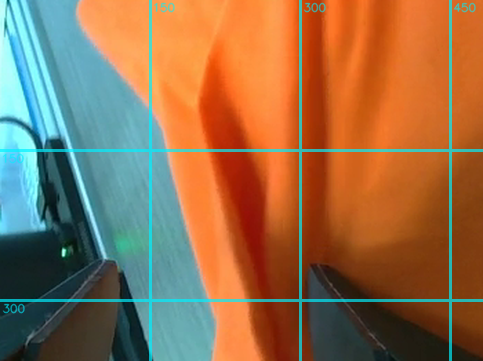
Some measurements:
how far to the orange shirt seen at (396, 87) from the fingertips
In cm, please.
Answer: 6.9
